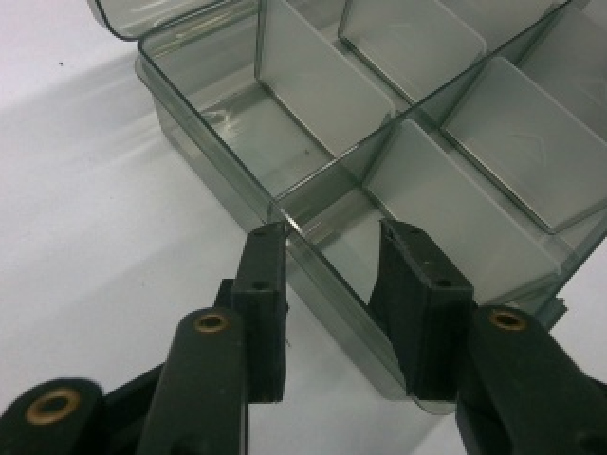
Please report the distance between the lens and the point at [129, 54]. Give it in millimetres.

170 millimetres

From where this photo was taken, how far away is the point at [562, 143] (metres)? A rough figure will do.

0.14 metres

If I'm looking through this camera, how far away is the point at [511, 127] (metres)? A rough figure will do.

0.15 metres

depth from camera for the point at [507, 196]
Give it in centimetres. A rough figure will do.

17 centimetres

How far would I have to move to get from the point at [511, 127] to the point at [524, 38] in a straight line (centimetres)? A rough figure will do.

3 centimetres

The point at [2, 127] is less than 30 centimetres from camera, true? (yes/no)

yes

